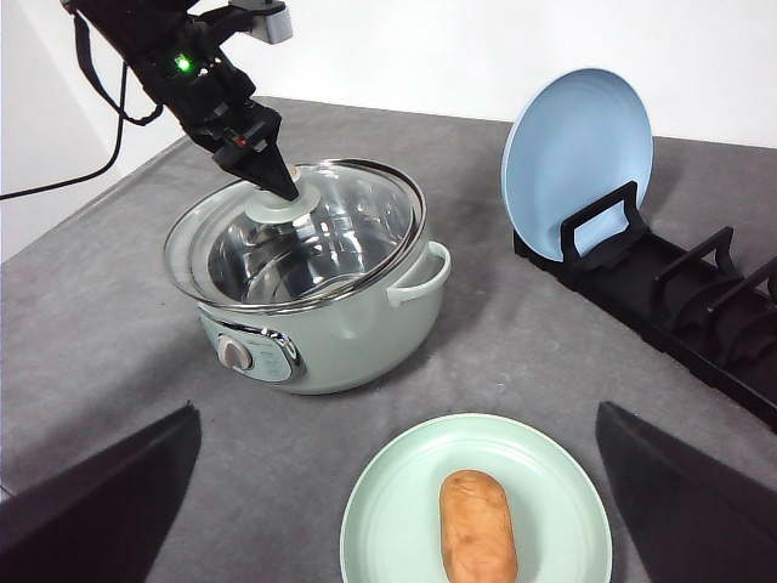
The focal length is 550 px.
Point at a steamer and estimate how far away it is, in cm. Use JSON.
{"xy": [318, 334], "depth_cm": 47.3}
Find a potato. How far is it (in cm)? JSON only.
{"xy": [476, 528], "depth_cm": 39.3}
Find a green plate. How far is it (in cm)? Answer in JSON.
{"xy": [395, 511], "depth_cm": 45.2}
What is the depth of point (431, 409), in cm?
52.5
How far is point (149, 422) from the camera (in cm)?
57.2
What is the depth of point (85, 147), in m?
1.53
